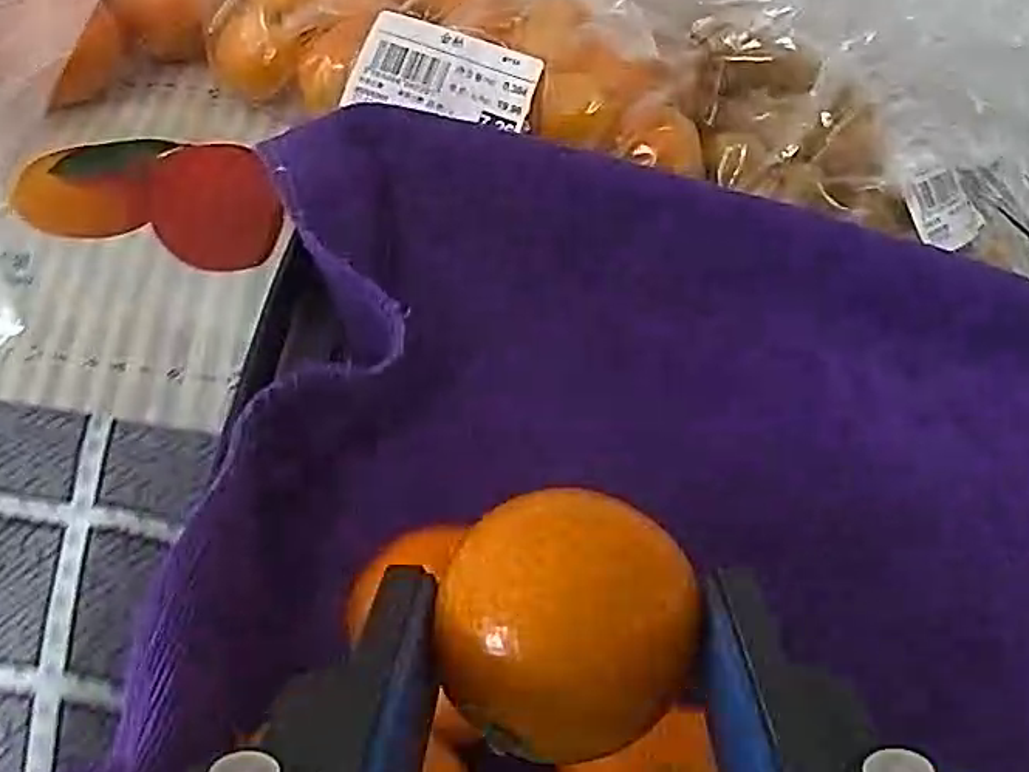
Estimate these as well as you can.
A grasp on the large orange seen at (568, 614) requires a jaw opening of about 0.031 meters.
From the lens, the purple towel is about 0.269 meters away.
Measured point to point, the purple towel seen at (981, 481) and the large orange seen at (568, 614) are 0.208 meters apart.
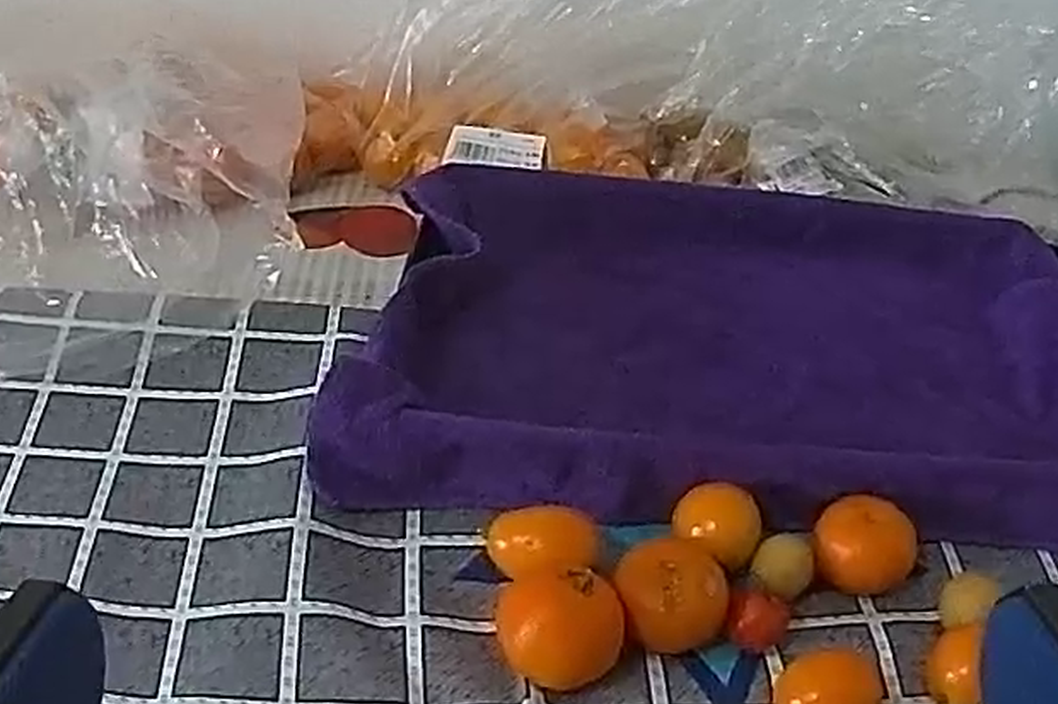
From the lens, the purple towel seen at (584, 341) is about 0.487 meters away.
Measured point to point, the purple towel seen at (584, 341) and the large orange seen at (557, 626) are 0.187 meters apart.
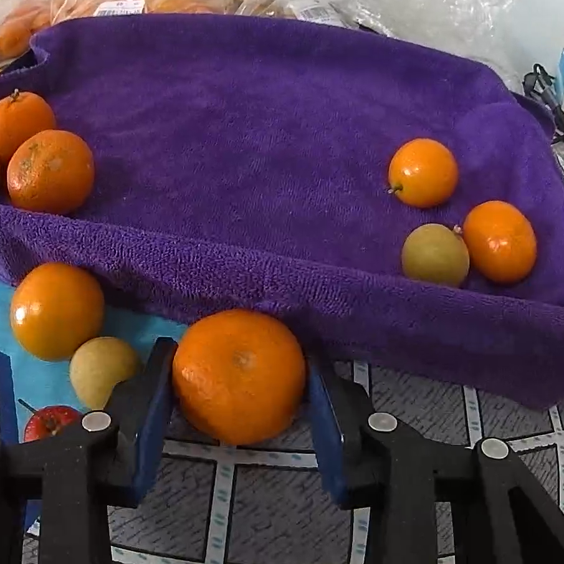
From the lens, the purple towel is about 0.189 meters away.
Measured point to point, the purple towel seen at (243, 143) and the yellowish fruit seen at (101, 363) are 0.129 meters apart.
